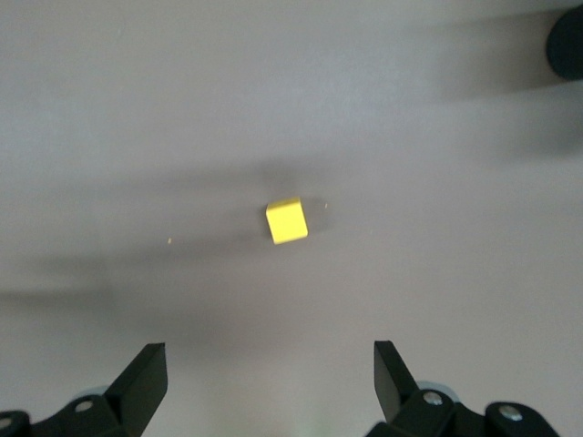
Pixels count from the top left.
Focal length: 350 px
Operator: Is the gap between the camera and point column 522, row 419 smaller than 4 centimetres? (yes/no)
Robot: No
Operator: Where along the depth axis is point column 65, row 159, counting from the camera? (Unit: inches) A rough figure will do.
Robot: 20
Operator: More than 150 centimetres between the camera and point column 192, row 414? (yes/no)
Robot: No
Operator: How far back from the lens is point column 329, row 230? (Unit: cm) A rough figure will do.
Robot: 54
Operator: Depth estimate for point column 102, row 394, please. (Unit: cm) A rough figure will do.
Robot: 11
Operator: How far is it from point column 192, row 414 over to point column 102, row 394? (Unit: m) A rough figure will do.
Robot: 0.61
